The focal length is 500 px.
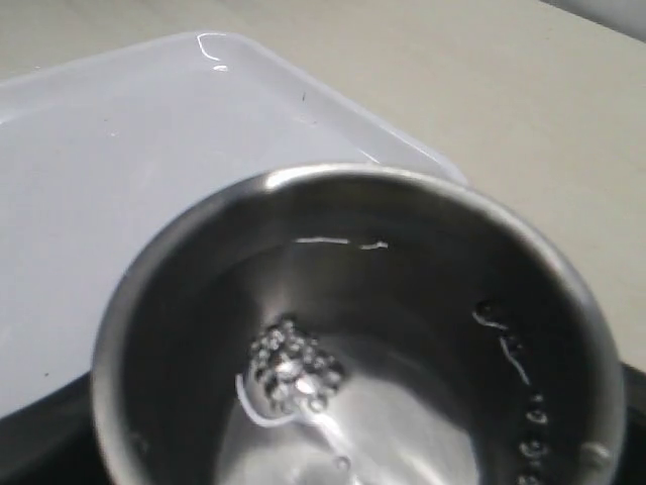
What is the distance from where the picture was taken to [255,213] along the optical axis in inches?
3.73

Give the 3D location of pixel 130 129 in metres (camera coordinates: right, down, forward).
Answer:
(-0.091, -0.044, 0.237)

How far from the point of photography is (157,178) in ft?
0.701

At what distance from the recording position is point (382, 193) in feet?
0.311

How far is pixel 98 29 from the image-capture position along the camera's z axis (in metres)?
0.311

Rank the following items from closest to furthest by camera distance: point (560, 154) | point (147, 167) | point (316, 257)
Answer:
point (316, 257) < point (147, 167) < point (560, 154)

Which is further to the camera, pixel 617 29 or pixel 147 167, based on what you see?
pixel 617 29

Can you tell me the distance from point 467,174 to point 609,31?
0.804 feet

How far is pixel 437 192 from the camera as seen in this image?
0.090 m

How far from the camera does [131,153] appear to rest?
0.735 feet

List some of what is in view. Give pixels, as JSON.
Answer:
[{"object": "little water", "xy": [333, 414]}]

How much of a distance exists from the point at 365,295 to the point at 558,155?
0.621 ft

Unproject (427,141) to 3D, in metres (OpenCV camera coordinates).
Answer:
(0.054, -0.042, 0.255)

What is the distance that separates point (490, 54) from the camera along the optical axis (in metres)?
0.341

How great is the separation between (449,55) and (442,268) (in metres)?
0.271

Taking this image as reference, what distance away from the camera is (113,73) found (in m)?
0.265

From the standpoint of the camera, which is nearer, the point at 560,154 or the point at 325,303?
the point at 325,303

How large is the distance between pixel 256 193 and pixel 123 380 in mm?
39
